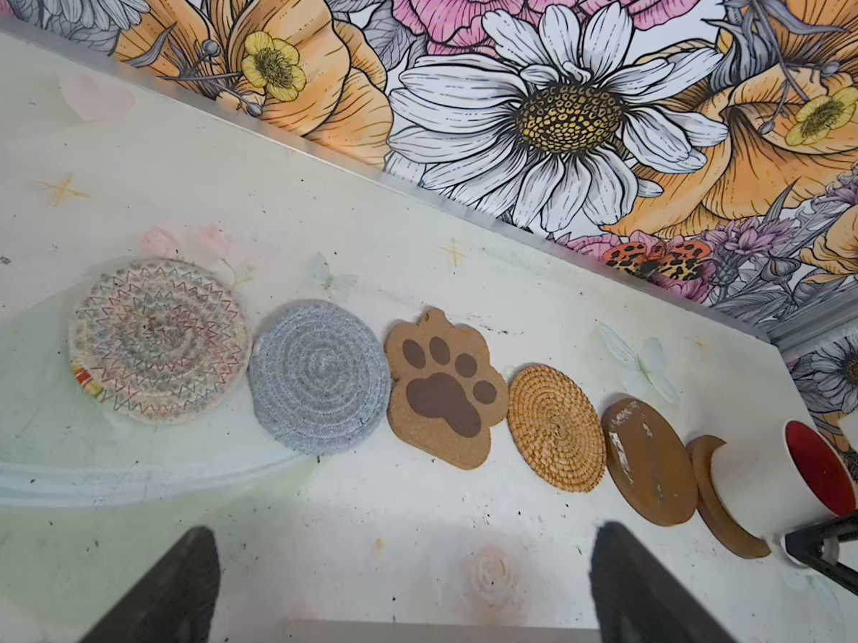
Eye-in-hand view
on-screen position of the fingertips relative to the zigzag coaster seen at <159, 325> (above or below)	Below
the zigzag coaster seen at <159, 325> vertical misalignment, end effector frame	Down 79 mm
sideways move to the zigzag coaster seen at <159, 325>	Left 157 mm
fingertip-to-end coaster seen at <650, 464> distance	440 mm
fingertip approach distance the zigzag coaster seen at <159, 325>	209 mm
